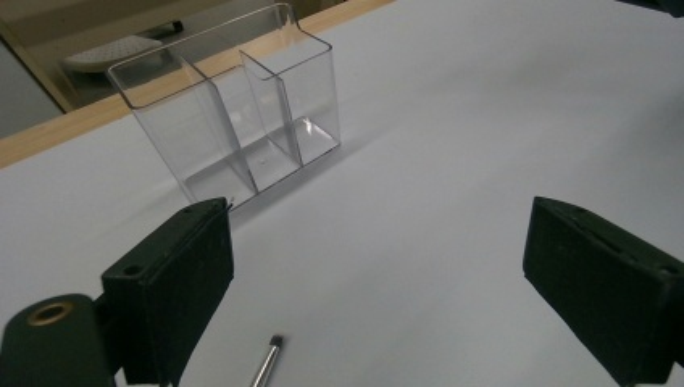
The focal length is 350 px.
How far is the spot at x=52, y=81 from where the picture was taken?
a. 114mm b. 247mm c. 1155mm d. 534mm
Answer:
c
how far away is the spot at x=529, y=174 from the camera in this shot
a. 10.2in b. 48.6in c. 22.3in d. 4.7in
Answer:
a
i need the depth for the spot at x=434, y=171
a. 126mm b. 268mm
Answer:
b
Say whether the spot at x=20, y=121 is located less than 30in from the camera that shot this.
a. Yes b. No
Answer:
b
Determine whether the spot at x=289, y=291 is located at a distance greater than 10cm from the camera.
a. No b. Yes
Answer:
b
